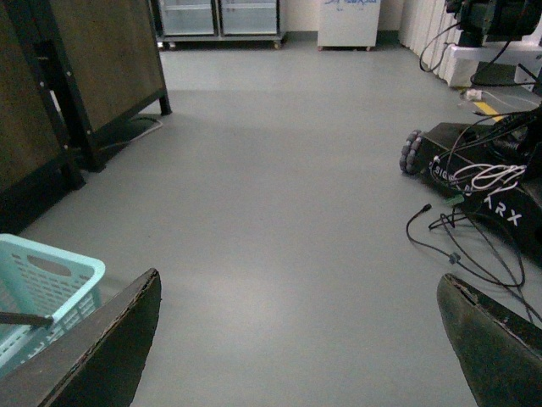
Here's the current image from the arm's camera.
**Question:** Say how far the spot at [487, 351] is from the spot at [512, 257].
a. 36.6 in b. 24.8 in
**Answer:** a. 36.6 in

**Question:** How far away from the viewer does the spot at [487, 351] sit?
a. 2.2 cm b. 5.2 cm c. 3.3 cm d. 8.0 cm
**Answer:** d. 8.0 cm

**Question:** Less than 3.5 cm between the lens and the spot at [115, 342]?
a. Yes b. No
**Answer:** b. No

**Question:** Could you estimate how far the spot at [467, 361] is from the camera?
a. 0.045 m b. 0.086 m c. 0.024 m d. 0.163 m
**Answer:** b. 0.086 m

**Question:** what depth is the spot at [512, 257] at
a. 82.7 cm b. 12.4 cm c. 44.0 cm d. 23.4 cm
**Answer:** a. 82.7 cm

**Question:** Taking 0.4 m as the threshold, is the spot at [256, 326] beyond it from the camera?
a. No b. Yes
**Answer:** b. Yes

